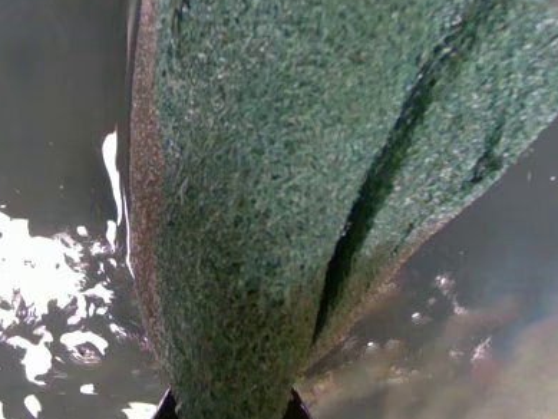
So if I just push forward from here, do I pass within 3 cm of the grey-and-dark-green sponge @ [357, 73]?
no
